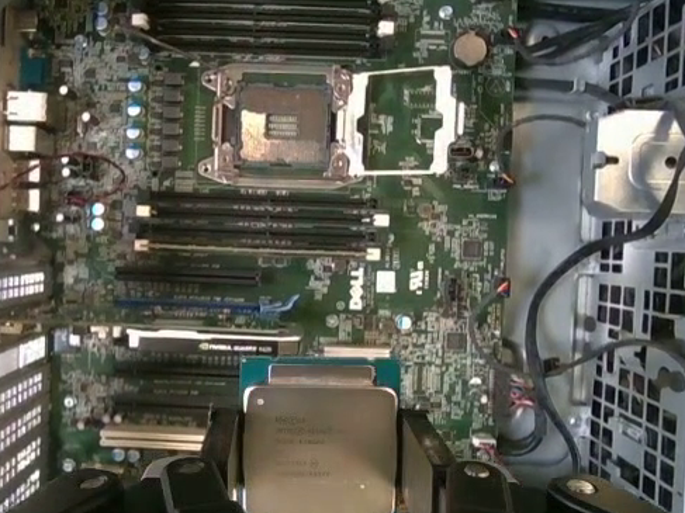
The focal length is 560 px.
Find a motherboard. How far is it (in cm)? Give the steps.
Location: (277, 183)
Edge pixels: (49, 225), (505, 230)
Apparent span = √((505 - 49)² + (230 - 225)²) = 456 px
Actual span ≈ 28.8 cm
Depth = focal length · actual span / apparent span = 560 · 28.8 / 456 = 35.4 cm
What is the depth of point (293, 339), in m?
0.338
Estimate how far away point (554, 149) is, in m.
0.361
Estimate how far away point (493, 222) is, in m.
0.350
